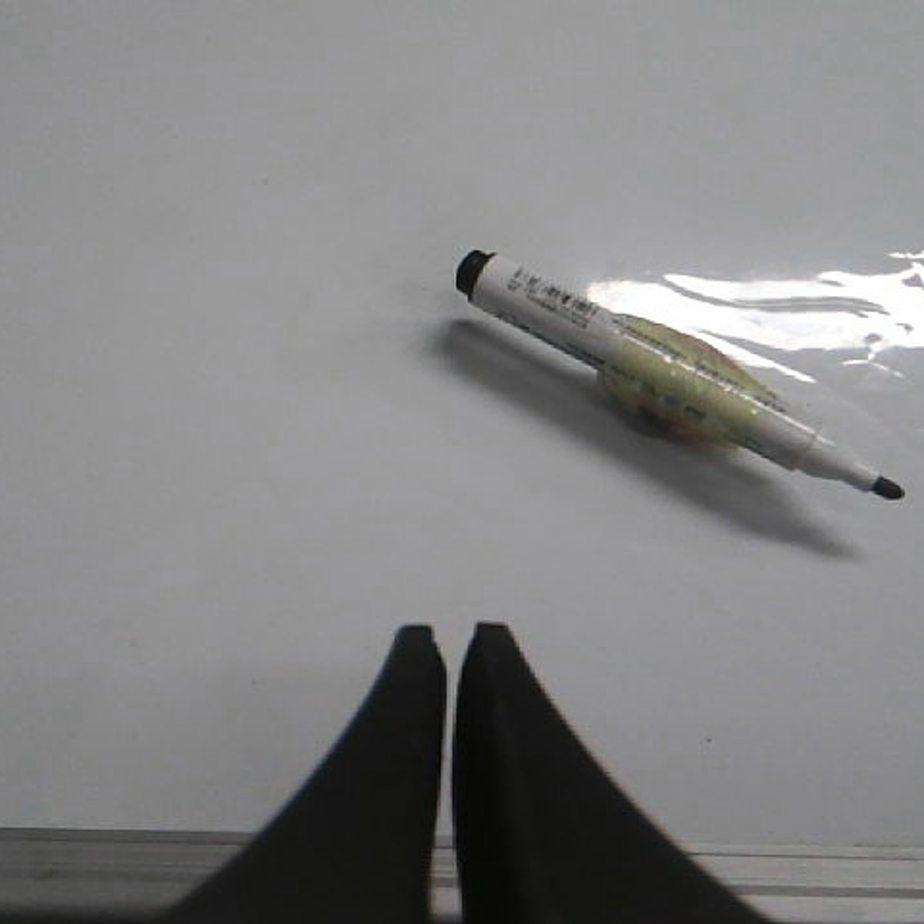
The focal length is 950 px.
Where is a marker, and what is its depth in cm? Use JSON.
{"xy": [665, 374], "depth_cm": 25.2}
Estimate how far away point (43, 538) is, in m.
0.261
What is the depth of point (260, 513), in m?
0.264
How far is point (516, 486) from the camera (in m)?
0.268
